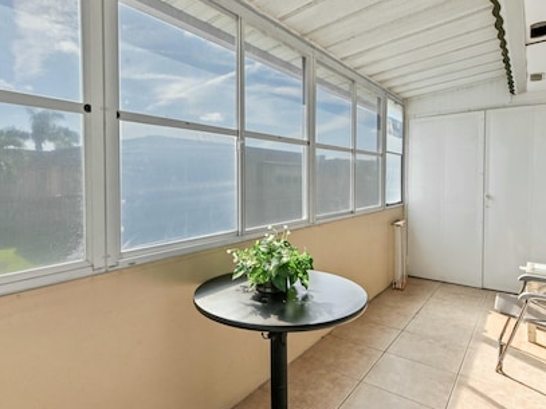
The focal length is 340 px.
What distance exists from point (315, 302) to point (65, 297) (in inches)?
41.0

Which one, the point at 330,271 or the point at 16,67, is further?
the point at 330,271

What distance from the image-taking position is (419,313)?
12.0ft

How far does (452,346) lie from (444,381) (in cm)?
58

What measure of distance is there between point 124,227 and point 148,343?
0.57 m

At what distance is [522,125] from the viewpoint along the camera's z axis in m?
4.01

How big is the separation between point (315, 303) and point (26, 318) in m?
1.14

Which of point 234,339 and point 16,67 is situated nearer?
point 16,67

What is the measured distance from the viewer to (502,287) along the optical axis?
4.29 metres

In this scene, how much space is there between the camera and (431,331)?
323cm

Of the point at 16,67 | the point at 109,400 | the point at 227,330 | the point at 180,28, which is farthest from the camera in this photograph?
the point at 227,330

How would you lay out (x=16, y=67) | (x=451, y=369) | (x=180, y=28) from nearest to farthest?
(x=16, y=67) → (x=180, y=28) → (x=451, y=369)

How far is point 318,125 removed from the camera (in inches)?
115

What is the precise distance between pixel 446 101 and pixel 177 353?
14.2 ft

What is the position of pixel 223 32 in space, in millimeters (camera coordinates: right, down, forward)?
(-310, -1054, 1972)

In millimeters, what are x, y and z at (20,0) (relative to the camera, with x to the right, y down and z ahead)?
(-937, -757, 1134)

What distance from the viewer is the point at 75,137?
4.28 feet

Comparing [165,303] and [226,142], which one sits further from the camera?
[226,142]

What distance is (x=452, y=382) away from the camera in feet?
8.07

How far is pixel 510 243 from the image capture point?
13.8ft

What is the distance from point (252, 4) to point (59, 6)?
121 centimetres

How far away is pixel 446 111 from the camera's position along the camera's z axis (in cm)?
440

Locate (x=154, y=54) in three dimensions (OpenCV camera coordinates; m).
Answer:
(-0.59, -0.75, 1.59)
